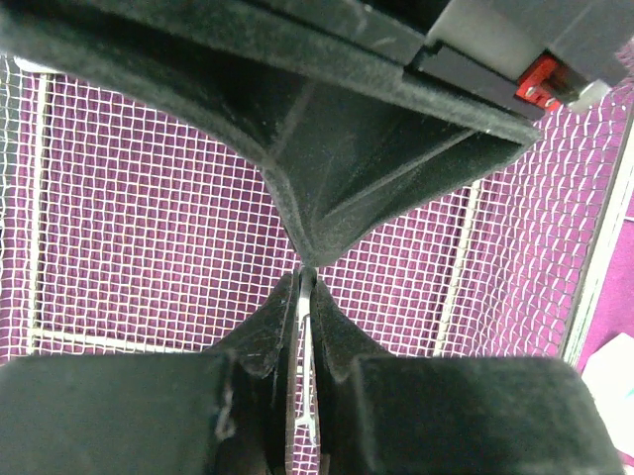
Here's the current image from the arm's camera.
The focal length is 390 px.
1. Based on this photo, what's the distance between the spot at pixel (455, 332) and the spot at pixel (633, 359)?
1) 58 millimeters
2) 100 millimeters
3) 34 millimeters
2) 100 millimeters
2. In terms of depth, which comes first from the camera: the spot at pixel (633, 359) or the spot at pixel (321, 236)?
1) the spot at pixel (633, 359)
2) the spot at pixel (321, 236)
2) the spot at pixel (321, 236)
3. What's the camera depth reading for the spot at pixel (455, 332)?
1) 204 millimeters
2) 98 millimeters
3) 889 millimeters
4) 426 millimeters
1) 204 millimeters
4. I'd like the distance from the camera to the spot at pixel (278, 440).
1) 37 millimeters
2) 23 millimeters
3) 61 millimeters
3) 61 millimeters
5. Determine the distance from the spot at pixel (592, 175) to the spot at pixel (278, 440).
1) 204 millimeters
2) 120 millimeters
1) 204 millimeters
